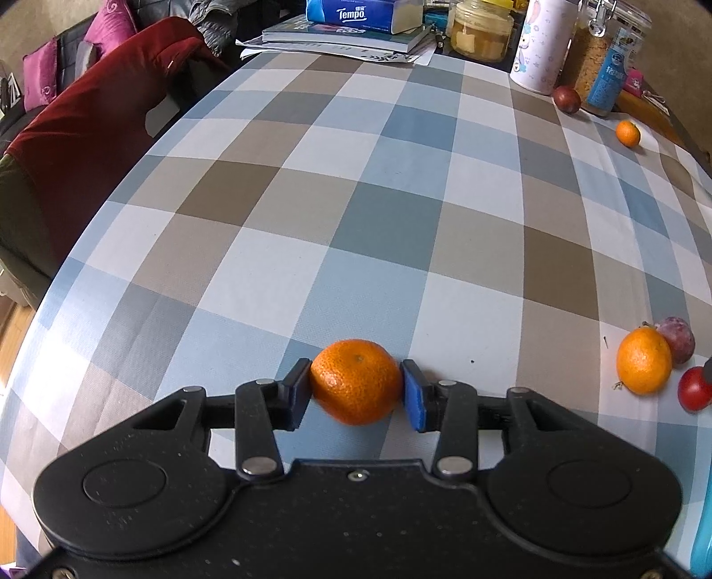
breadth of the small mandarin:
0.040 metres
